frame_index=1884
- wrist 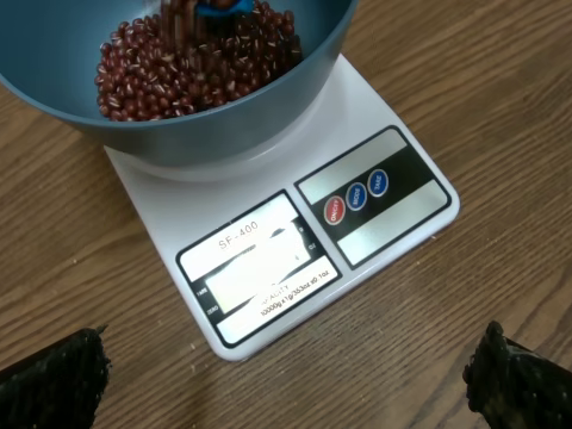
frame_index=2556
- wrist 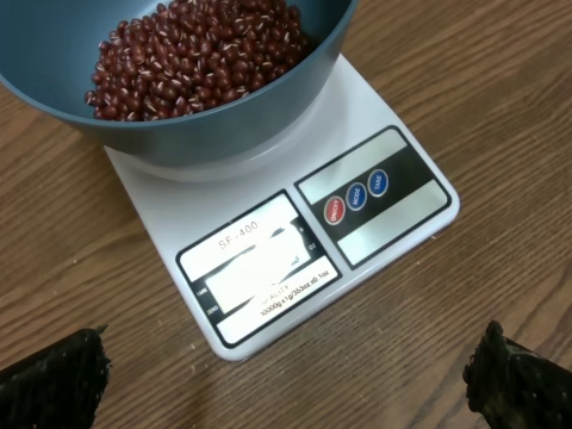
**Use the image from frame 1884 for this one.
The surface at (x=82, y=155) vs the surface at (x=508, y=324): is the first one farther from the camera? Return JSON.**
{"estimate": true}

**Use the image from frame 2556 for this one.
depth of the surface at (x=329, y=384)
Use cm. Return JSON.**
{"estimate_cm": 19.2}

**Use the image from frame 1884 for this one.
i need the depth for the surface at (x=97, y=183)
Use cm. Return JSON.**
{"estimate_cm": 24.5}

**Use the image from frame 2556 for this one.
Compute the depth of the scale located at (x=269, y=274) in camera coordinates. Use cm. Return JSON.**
{"estimate_cm": 19.7}

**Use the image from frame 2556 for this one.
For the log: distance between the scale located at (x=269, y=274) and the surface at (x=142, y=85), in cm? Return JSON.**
{"estimate_cm": 11.4}

